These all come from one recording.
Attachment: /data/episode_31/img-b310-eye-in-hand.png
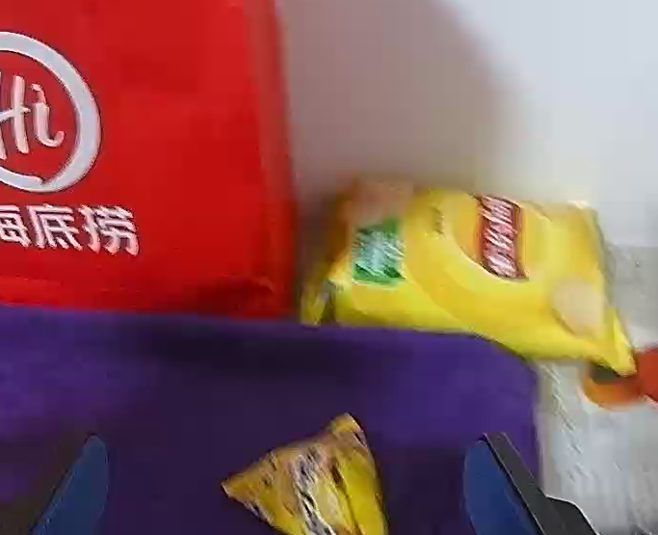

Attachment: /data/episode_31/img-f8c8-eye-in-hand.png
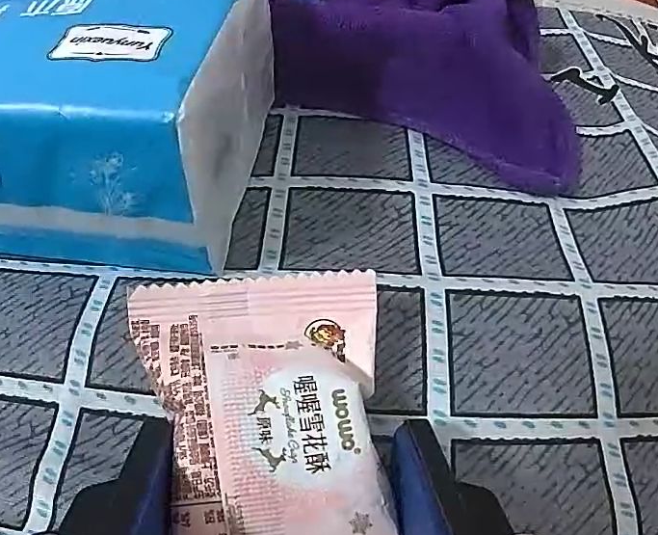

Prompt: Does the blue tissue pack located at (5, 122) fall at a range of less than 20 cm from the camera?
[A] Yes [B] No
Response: A

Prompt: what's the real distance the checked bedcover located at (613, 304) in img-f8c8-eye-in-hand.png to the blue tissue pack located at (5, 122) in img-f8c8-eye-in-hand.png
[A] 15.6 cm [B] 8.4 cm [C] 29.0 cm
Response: A

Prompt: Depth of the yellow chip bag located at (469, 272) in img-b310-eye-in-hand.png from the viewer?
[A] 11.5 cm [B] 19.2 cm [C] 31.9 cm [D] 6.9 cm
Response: C

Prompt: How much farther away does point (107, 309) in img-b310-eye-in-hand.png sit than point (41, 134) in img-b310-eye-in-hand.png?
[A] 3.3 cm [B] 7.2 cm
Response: B

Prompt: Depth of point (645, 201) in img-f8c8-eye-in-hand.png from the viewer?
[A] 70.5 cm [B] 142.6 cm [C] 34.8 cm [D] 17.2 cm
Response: D

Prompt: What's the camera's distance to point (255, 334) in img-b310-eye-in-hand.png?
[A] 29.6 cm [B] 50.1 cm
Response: A

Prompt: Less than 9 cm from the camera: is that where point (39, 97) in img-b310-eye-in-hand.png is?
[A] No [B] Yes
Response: A

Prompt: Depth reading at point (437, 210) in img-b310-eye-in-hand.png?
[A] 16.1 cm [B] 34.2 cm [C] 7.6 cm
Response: B

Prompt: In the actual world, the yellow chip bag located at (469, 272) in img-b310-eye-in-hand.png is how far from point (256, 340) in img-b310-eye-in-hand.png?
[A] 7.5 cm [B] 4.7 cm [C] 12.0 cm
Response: C

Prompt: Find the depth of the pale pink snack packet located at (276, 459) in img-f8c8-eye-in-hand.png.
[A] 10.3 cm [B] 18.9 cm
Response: A

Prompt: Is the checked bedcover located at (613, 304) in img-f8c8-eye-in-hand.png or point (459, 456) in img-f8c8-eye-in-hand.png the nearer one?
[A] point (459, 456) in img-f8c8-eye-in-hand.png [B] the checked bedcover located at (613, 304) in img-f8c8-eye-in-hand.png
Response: A

